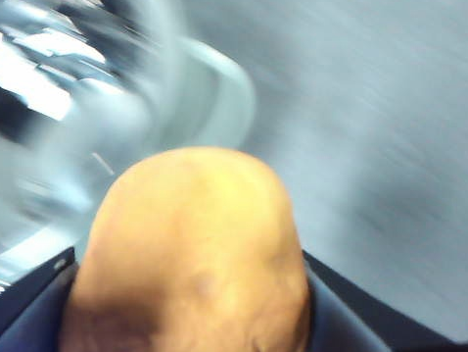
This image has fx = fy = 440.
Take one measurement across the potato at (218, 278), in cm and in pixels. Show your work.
Real size ≈ 5.5 cm
Endpoints: (76, 278), (305, 278)
Size in pixels = 305 − 76 = 229 px
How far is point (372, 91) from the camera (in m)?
0.327
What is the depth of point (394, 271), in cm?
28.1
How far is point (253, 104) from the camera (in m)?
0.356
